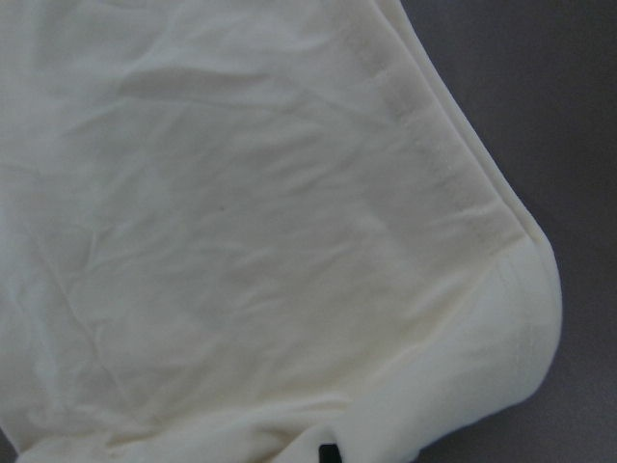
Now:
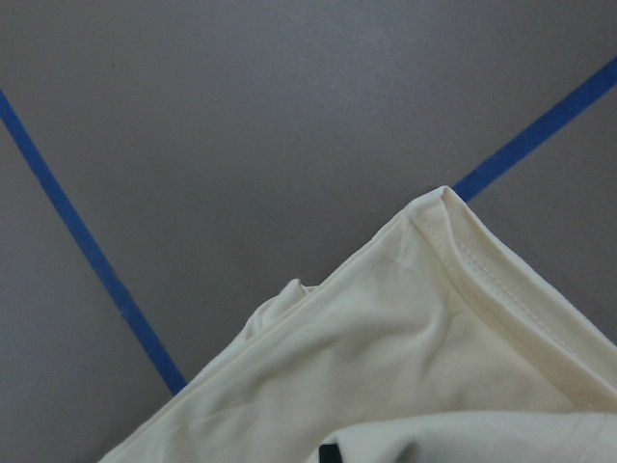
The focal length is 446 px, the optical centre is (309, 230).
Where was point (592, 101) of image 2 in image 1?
out of view
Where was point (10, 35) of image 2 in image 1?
out of view
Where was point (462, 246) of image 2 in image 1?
out of view
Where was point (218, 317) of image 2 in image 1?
out of view
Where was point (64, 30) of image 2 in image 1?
out of view
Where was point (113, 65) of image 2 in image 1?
out of view
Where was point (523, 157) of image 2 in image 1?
out of view
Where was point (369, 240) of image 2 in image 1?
out of view
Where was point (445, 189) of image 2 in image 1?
out of view
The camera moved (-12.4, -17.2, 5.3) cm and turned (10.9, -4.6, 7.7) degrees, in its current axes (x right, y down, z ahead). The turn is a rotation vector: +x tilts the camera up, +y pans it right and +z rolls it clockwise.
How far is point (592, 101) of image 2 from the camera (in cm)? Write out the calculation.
In image 1: out of view, so can't triangulate
Depth: about 19.9 cm
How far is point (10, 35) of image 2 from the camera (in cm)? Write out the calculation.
In image 1: out of view, so can't triangulate
Depth: about 28.6 cm
